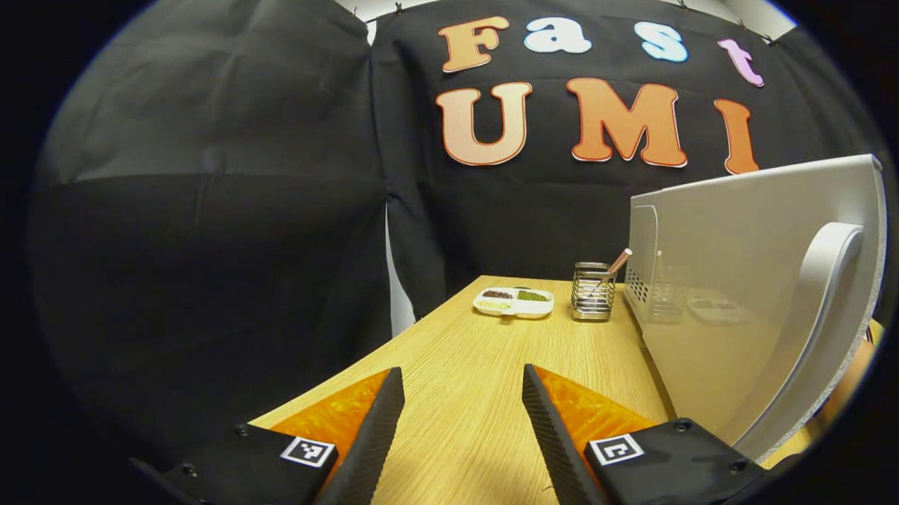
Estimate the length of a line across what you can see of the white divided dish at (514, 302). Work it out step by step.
Physical span ≈ 16.2 cm
Edges: (474, 299), (553, 305)
Span in the image = √((553 − 474)² + (305 − 299)²) = 79 px
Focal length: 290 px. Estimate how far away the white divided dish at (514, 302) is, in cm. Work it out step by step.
Distance from the camera = focal length × physical span / span in the image = 290 × 16.2 / 79 = 59.5 cm
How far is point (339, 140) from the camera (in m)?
0.79
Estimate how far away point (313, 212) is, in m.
0.70
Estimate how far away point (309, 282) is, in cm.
70.4
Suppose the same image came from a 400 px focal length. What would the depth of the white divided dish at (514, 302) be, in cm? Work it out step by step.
Distance from the camera = focal length × physical span / span in the image = 400 × 16.2 / 79 = 82.0 cm
